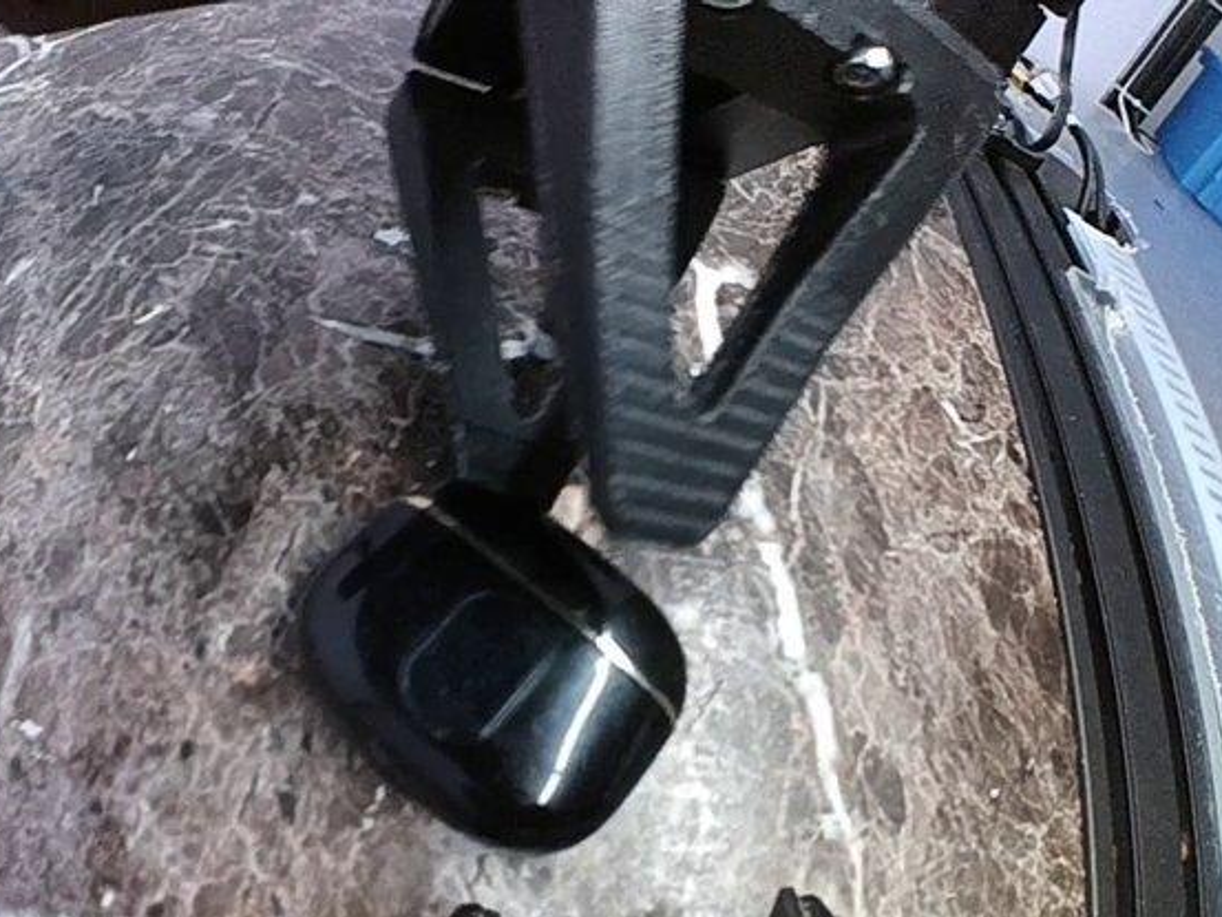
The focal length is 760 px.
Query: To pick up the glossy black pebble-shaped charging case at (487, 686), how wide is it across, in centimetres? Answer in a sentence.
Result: The true width of the glossy black pebble-shaped charging case at (487, 686) is 5.1 cm.
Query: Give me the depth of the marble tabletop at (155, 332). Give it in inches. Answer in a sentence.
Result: The range from the camera to the marble tabletop at (155, 332) is 5.0 in.
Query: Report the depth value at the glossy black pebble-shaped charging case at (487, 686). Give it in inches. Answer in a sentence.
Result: The glossy black pebble-shaped charging case at (487, 686) appears at a camera distance of 3.6 in.
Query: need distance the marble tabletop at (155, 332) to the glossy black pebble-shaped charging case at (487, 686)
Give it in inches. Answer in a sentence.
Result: The marble tabletop at (155, 332) and the glossy black pebble-shaped charging case at (487, 686) sit about 4.0 in from each other.
